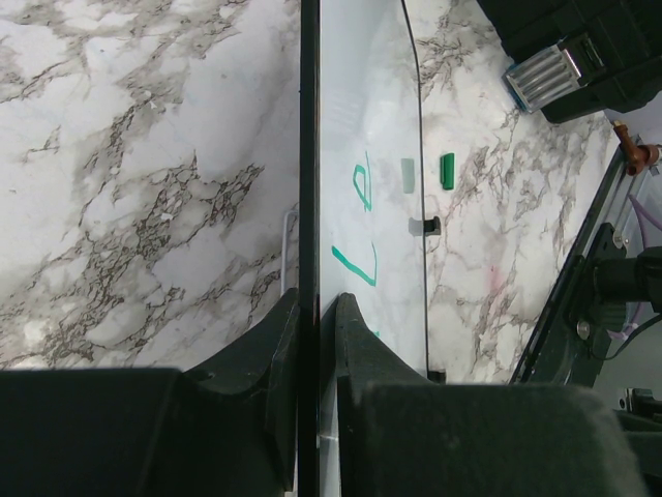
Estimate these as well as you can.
Operator: Which is farther out, point column 344, row 34 or point column 212, row 373?
Robot: point column 344, row 34
Operator: Depth check: which is nearer the camera, point column 246, row 88 or point column 543, row 281?
Robot: point column 246, row 88
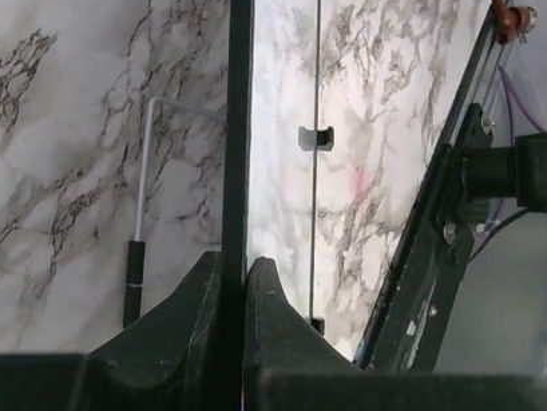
Operator: Which is farther out, point column 0, row 232 or point column 135, row 143?
Robot: point column 135, row 143
Operator: Depth check: which is nearer the camera, point column 149, row 224 or point column 429, row 85?
Robot: point column 149, row 224
